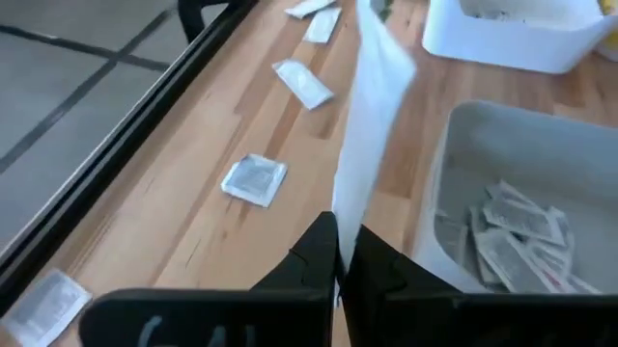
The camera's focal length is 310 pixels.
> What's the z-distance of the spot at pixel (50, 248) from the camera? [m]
Approximately 0.259 m
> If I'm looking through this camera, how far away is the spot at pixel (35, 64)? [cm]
Approximately 188.3 cm
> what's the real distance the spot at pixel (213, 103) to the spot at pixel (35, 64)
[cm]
Approximately 226.6 cm
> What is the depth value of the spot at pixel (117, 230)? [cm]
Approximately 27.3 cm
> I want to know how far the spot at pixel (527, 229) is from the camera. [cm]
Approximately 24.8 cm
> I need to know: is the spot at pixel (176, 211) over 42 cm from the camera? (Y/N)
N
